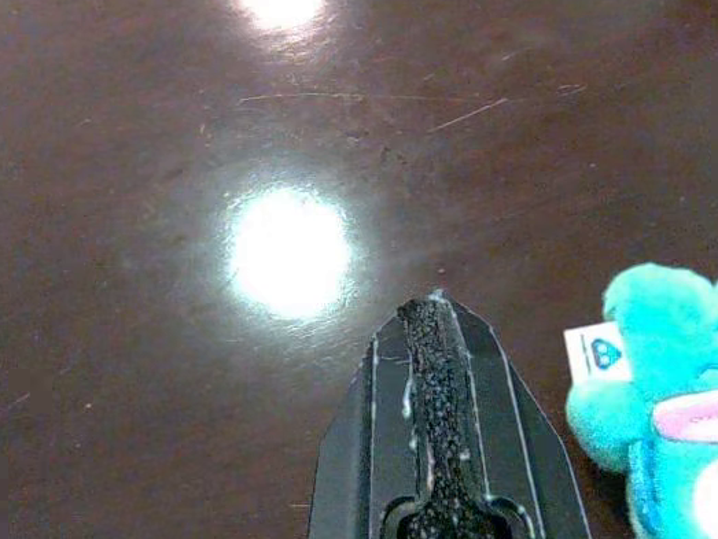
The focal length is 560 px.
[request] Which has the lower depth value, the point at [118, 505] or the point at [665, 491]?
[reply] I'd say the point at [665, 491].
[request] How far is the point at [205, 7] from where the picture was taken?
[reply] Depth: 294 millimetres.
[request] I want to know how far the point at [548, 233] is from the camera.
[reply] Looks like 193 millimetres.
